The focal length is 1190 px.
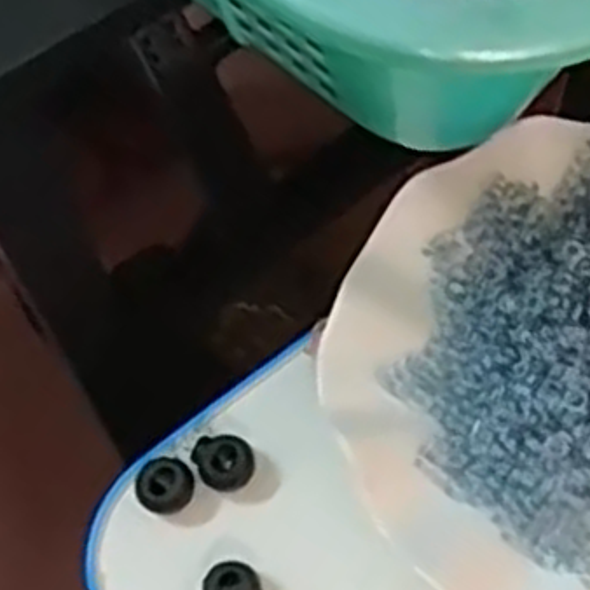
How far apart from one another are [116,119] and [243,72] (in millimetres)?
61

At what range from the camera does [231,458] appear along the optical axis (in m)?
0.381

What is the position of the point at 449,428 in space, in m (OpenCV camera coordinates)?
(0.049, 0.042, 0.376)

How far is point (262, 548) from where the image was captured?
1.245ft

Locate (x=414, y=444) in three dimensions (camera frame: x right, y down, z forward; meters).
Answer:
(0.038, 0.047, 0.377)

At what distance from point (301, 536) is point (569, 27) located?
21.0 centimetres

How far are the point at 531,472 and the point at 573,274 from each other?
65mm

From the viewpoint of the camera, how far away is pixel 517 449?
0.365 metres

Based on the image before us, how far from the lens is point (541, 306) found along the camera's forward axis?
0.377 metres

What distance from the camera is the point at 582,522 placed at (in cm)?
36.3

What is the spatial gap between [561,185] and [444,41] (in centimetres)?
19.5

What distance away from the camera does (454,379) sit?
382mm

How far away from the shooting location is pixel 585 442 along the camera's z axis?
36.3 centimetres

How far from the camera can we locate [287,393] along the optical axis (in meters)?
0.400

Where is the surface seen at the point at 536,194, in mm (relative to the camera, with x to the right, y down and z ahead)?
(83, -35, 405)

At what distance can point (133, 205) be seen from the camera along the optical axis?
546mm

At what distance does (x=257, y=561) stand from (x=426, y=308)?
9.8 cm

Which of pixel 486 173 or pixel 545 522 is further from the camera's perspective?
pixel 486 173

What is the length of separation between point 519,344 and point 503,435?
30mm
